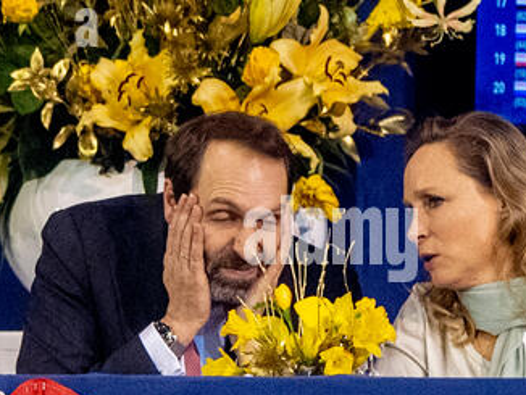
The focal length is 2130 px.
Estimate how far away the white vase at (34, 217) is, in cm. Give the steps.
Opposite edges: (10, 268), (134, 163)
Real span: about 33.4 cm
Span in the image = sqrt((134 - 10)^2 + (268 - 163)^2) = 162 px
Depth = focal length * real span / span in the image = 2130 * 33.4 / 162 = 439.1 cm
